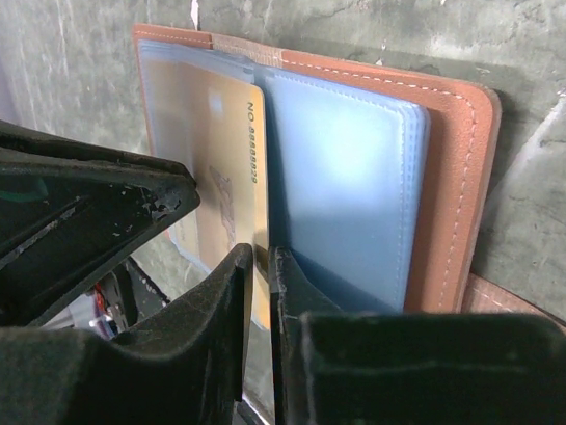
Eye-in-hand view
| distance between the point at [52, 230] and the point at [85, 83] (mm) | 173 |
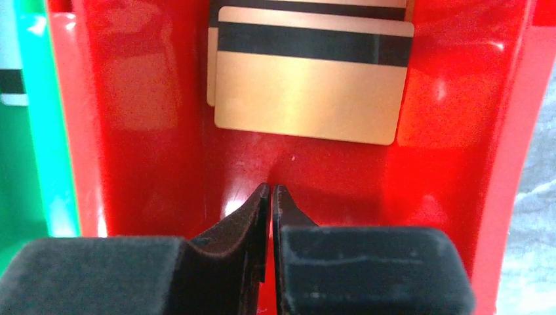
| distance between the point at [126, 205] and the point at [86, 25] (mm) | 50 |
